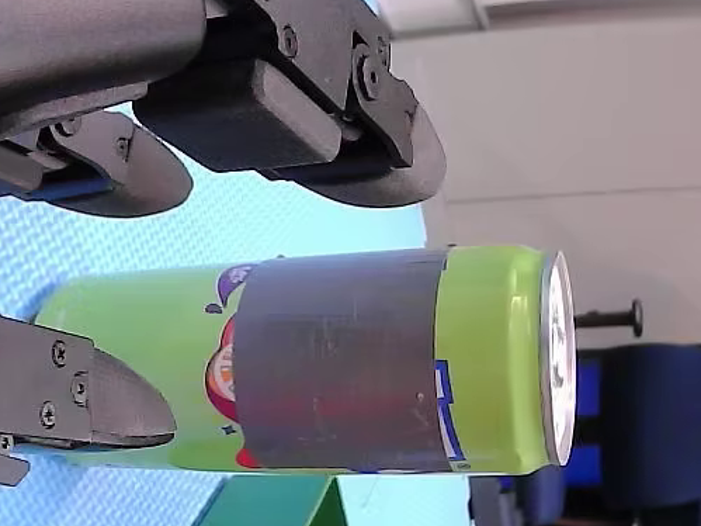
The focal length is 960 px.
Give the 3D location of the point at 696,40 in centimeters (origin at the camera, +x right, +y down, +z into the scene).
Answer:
(89.6, -58.9, 219.5)

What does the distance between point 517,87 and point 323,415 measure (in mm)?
2247

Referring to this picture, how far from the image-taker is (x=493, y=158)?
2439mm

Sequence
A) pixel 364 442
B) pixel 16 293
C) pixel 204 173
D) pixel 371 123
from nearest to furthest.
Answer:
pixel 371 123, pixel 364 442, pixel 16 293, pixel 204 173

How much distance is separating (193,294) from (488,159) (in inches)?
89.06

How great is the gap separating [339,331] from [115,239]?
0.371ft

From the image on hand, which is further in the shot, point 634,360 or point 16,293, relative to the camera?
point 634,360

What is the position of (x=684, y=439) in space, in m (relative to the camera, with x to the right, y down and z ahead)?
(0.862, 0.432, 2.245)

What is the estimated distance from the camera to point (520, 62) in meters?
2.345

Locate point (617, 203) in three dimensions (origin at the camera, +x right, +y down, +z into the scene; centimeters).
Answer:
(69.9, -16.5, 238.4)

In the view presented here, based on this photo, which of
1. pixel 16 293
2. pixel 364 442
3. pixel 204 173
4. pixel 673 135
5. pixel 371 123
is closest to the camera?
pixel 371 123

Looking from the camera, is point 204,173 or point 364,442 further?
point 204,173

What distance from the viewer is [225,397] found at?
224 mm

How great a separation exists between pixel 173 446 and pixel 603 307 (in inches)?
92.90

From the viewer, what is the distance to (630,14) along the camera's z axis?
7.479 feet

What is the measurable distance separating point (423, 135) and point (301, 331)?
0.195ft

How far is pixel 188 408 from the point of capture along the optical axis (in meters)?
0.228

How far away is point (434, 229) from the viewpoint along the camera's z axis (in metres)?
2.548

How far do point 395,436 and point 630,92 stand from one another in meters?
2.243

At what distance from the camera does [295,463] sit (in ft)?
0.750

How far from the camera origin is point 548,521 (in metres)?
2.058

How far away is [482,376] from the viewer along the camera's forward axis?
0.206 meters

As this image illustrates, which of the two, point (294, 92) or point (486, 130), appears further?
point (486, 130)
